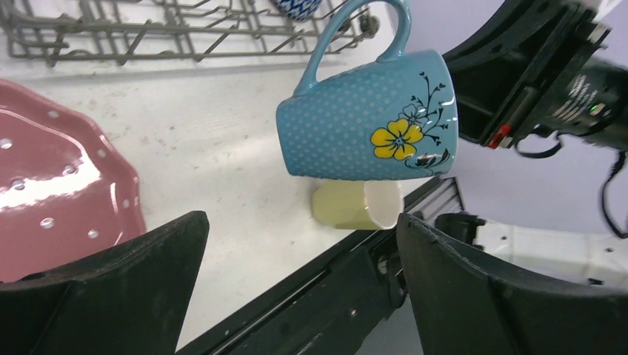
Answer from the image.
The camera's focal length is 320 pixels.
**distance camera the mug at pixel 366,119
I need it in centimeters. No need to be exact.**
18 cm

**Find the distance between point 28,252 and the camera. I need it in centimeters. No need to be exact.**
22 cm

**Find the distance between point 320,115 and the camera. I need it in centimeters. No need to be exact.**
19 cm

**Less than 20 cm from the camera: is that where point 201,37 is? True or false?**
false

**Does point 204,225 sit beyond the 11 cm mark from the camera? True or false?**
true

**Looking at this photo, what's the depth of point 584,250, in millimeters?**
432 mm

